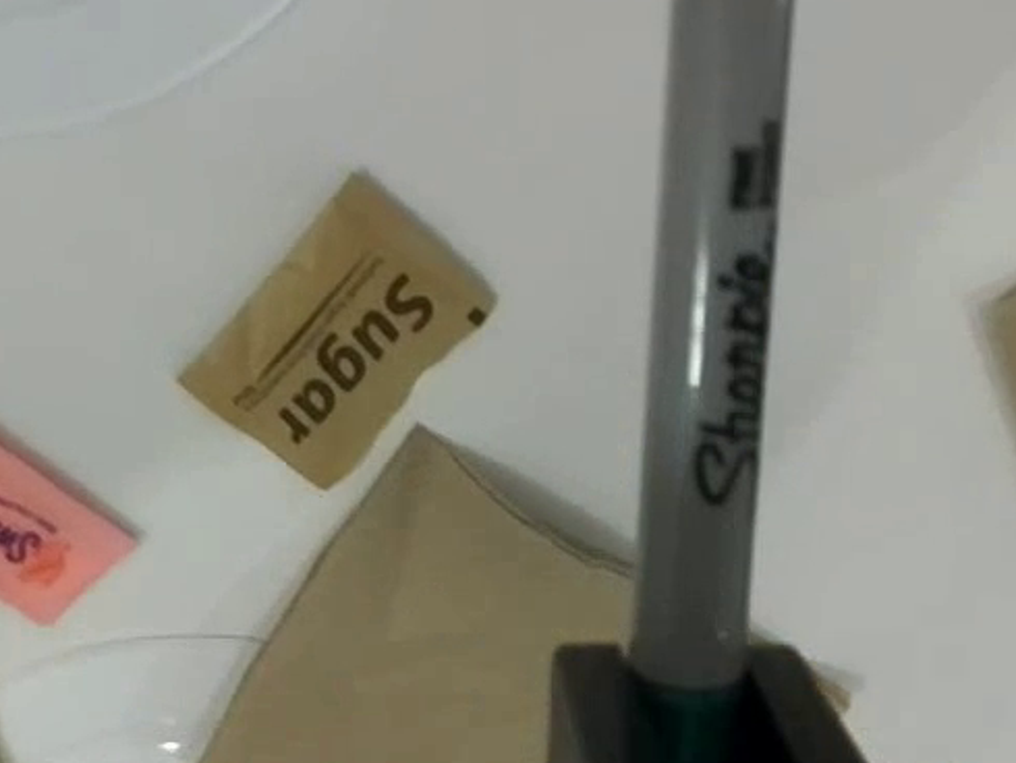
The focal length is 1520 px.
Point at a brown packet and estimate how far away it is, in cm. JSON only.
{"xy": [372, 301], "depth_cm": 34.7}
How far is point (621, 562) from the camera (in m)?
0.404
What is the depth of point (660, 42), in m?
0.331
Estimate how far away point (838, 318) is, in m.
0.378
